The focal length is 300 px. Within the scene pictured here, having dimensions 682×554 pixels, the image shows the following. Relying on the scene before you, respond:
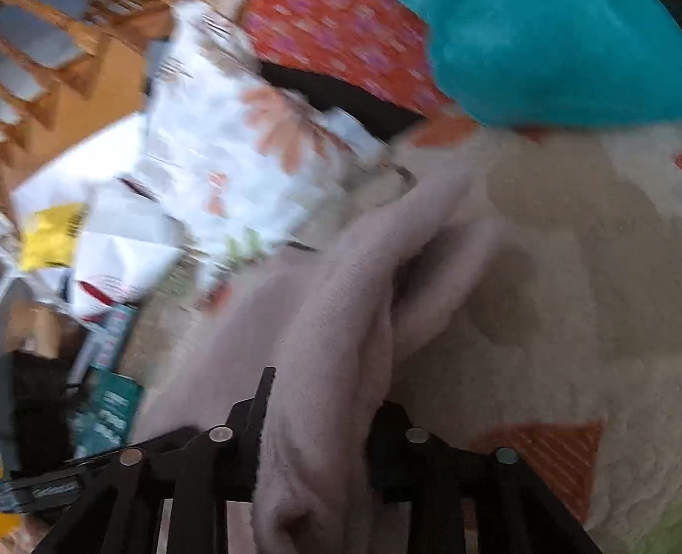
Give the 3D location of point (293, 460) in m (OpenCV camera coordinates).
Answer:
(-0.012, 0.048, 0.069)

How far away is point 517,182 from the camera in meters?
0.202

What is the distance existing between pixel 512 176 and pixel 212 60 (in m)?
0.397

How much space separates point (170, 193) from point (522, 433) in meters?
0.632

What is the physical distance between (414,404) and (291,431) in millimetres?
122

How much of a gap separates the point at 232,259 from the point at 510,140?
459mm

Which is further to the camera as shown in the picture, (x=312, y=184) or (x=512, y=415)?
(x=312, y=184)

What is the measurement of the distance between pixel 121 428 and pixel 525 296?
29.05 inches

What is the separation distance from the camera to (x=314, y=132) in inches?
14.58

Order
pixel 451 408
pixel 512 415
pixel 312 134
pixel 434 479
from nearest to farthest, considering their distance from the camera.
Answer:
pixel 434 479 → pixel 512 415 → pixel 451 408 → pixel 312 134

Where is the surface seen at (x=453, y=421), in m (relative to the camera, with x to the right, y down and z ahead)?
(0.066, 0.081, 0.152)

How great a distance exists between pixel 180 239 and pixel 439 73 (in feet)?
2.353

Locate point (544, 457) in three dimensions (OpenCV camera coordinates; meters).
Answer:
(0.103, 0.085, 0.105)

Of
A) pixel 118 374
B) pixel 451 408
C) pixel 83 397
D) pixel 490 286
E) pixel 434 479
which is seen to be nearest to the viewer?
pixel 434 479

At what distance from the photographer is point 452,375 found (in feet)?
0.558

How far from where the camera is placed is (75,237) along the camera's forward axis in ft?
2.028

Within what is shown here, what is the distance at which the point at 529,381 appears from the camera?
0.135 m

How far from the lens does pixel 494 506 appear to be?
0.051 metres

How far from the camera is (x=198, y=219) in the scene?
50.0 centimetres

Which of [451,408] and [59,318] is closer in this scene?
[451,408]

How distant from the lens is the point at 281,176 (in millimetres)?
393

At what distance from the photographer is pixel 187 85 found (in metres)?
0.344
